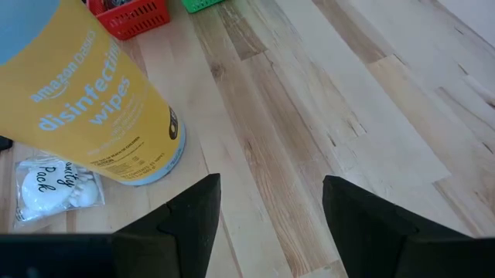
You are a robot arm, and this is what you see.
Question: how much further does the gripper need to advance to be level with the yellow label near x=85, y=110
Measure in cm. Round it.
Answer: 7cm

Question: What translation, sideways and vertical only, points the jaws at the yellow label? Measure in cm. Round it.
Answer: 12cm left; 1cm up

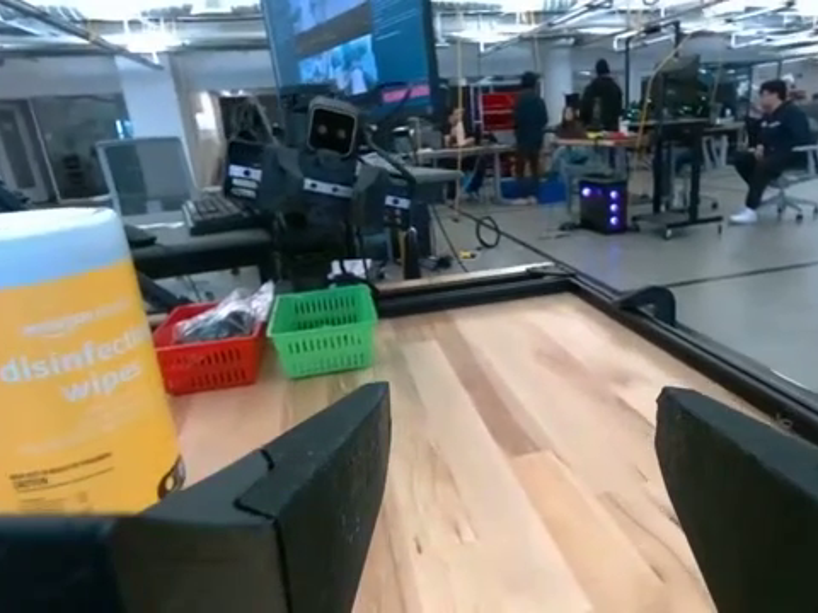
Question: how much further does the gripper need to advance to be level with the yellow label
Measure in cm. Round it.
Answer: 17cm

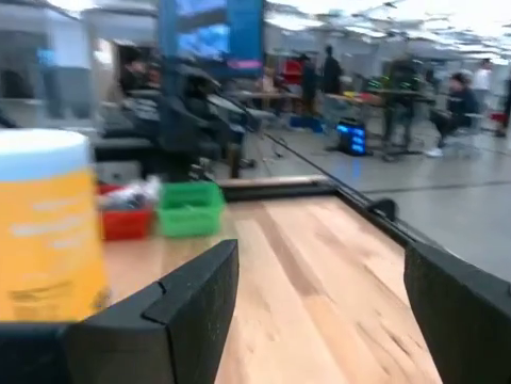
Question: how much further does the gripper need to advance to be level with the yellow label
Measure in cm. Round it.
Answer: 18cm

